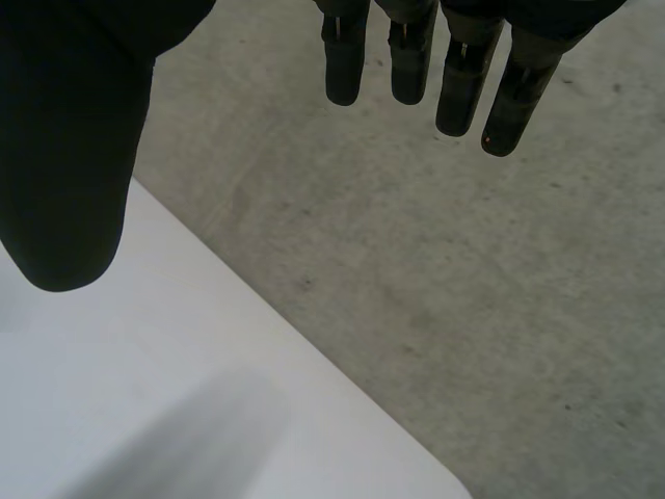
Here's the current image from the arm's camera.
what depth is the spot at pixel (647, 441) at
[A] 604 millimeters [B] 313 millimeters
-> [A] 604 millimeters
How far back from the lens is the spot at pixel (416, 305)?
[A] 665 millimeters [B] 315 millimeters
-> [A] 665 millimeters
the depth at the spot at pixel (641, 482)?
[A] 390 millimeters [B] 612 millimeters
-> [B] 612 millimeters
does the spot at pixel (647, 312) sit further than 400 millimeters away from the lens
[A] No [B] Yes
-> [B] Yes
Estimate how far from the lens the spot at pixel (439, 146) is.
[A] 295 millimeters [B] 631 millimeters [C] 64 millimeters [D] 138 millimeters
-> [B] 631 millimeters
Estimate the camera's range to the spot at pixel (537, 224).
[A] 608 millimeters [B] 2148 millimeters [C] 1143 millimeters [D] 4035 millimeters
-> [A] 608 millimeters
